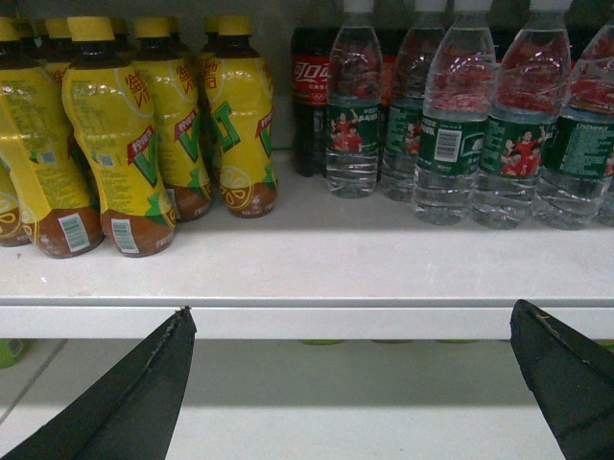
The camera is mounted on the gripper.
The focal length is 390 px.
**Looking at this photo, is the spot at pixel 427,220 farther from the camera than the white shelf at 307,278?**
Yes.

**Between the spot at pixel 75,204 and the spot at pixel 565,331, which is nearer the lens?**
The spot at pixel 565,331.

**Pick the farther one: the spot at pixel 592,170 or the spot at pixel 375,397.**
The spot at pixel 375,397.

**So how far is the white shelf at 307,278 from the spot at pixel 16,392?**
Approximately 0.488 m.

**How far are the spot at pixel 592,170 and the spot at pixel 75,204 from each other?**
Approximately 0.494 m.

